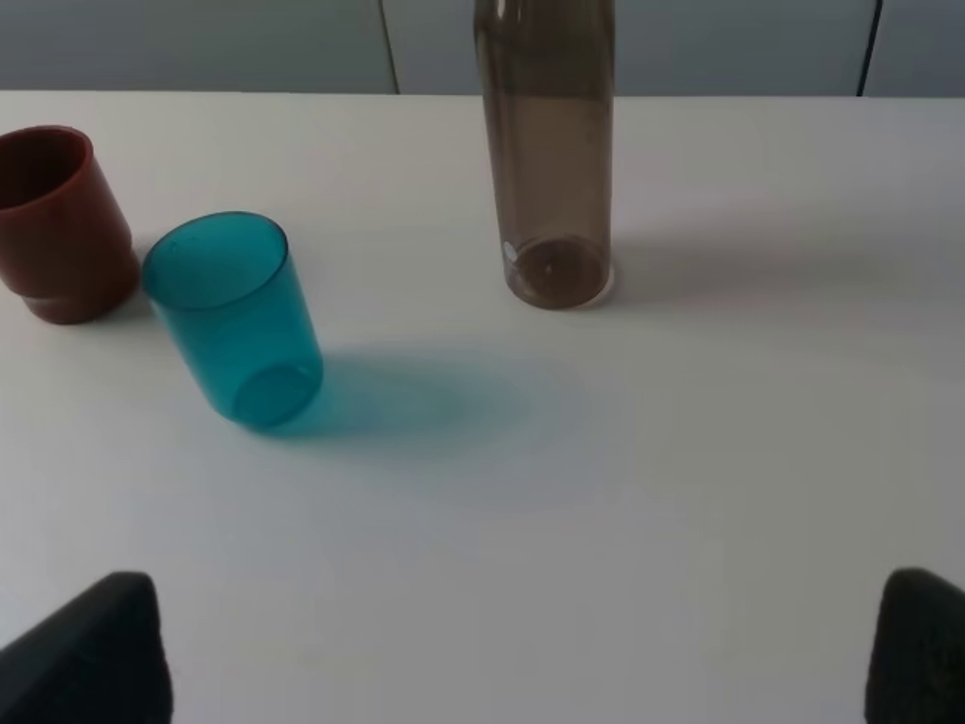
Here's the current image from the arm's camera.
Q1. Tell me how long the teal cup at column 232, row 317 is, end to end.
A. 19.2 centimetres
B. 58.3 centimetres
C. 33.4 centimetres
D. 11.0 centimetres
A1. D. 11.0 centimetres

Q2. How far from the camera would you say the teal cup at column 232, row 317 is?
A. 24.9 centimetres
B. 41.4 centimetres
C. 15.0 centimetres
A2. B. 41.4 centimetres

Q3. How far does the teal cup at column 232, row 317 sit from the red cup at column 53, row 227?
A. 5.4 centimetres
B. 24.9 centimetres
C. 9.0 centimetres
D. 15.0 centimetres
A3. D. 15.0 centimetres

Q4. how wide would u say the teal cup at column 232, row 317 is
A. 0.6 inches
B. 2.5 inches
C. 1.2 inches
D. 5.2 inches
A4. B. 2.5 inches

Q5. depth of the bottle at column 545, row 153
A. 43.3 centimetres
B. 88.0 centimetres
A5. A. 43.3 centimetres

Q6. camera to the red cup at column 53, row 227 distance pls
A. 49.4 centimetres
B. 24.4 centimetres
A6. A. 49.4 centimetres

